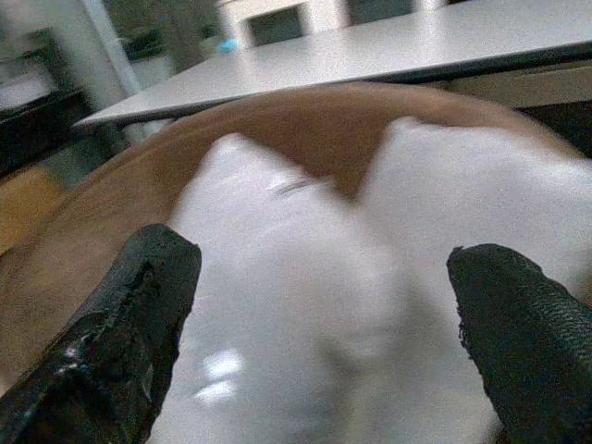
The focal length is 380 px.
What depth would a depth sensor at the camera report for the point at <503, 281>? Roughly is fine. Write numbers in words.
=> Three inches.
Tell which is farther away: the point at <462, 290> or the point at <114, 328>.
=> The point at <462, 290>.
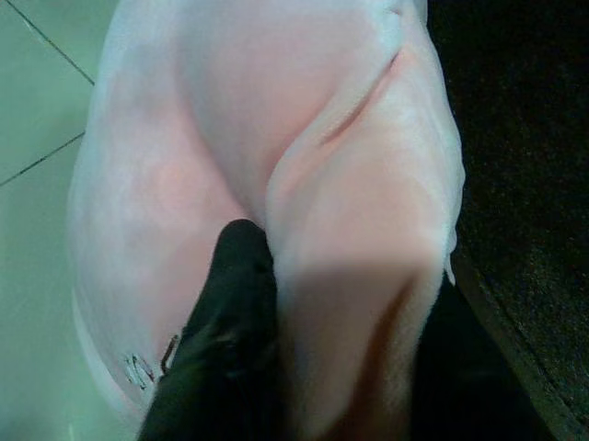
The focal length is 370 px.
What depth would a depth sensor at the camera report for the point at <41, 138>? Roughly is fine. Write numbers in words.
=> Seventeen inches.
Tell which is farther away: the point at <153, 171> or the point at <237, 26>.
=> The point at <153, 171>.
